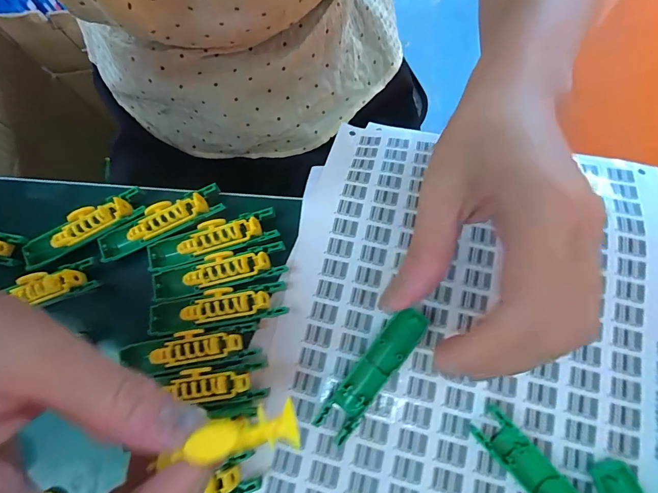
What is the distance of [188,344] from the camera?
18.4 cm

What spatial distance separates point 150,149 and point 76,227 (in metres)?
0.21

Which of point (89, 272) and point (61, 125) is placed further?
point (61, 125)

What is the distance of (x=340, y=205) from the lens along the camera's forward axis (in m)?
0.21

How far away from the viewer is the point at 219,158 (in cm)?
38.0

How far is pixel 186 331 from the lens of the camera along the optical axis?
188 millimetres

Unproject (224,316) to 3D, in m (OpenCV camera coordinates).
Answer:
(-0.058, 0.039, 0.188)

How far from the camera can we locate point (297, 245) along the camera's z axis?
206mm

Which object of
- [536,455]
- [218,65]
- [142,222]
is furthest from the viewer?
[218,65]

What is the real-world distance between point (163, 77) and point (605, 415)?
39.1cm

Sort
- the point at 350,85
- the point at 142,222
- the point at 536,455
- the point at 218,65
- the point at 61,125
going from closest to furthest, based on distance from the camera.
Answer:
the point at 536,455 < the point at 142,222 < the point at 218,65 < the point at 350,85 < the point at 61,125

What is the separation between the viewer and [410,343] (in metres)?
0.18

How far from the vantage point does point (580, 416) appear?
175mm

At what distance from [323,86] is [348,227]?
19.3 cm

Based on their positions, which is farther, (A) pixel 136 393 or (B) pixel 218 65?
(B) pixel 218 65

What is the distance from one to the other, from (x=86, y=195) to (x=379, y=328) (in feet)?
0.66

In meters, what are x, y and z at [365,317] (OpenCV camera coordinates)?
(0.020, 0.040, 0.192)

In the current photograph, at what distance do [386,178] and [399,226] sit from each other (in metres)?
0.04

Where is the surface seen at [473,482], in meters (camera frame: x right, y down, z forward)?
(0.072, 0.117, 0.171)

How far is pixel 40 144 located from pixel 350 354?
0.90 meters

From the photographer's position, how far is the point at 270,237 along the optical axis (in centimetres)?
19.9

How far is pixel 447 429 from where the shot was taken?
17.7 centimetres

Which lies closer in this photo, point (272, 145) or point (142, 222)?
point (142, 222)
